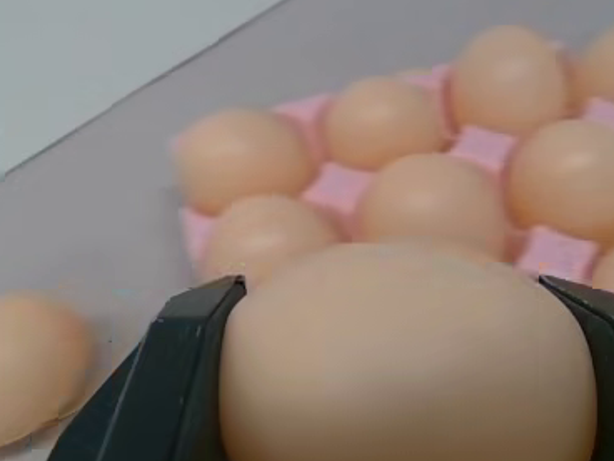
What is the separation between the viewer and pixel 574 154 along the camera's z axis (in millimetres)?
173

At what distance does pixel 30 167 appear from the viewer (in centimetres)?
24.5

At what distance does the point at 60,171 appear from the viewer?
244 mm

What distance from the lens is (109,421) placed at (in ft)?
0.221

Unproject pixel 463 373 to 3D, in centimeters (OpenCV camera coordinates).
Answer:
(1.7, 1.6, 7.2)

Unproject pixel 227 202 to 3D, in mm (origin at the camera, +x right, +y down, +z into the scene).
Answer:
(-22, -8, 189)

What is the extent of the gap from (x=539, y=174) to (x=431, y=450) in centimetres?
12.2

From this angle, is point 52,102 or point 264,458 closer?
point 264,458

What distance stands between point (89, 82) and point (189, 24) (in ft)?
0.178

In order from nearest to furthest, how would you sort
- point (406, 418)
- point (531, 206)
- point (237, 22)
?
point (406, 418), point (531, 206), point (237, 22)

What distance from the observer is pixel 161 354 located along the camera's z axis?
7.5 centimetres

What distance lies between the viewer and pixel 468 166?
17.9 cm

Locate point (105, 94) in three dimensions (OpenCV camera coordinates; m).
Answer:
(-0.080, -0.054, 0.269)

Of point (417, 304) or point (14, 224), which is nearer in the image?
point (417, 304)

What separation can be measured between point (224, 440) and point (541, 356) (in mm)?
39

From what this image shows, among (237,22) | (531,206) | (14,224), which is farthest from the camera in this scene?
(237,22)

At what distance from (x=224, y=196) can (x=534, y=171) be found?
3.39 inches

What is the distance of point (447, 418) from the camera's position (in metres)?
0.071

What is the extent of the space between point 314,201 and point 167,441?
130 mm

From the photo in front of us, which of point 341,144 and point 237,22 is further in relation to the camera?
point 237,22

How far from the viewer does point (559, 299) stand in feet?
0.300

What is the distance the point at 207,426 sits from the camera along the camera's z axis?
0.073 meters

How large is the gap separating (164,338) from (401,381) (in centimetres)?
2.8
